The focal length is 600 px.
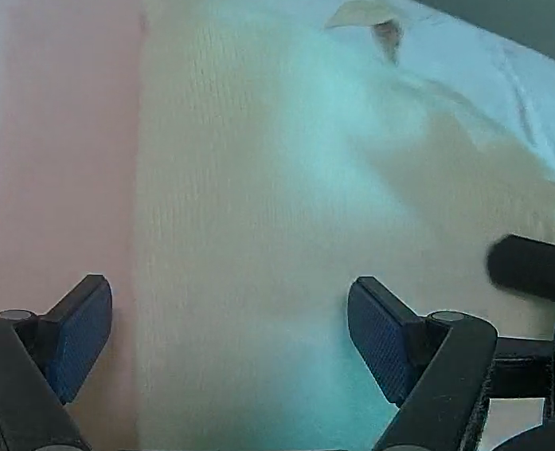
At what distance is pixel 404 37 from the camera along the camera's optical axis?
41.9cm

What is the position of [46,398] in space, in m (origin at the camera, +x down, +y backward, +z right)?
(0.025, -0.077, -0.031)

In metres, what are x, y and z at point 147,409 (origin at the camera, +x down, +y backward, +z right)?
(0.052, -0.159, -0.035)

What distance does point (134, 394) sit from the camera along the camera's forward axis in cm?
16.0

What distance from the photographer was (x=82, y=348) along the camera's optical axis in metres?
0.12

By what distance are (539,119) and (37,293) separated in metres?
0.42

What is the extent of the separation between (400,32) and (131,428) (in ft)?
1.17

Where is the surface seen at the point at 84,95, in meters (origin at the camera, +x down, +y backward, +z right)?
(-0.053, -0.234, -0.080)

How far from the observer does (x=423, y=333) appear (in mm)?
113

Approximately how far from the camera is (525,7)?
1.26m

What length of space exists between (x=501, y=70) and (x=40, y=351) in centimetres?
47.5

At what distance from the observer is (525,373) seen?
0.10 metres

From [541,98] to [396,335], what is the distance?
442 mm

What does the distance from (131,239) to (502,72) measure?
15.60 inches

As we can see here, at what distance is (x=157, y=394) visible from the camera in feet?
0.53

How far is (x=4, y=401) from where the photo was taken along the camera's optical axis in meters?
0.07

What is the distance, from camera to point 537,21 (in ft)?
4.25
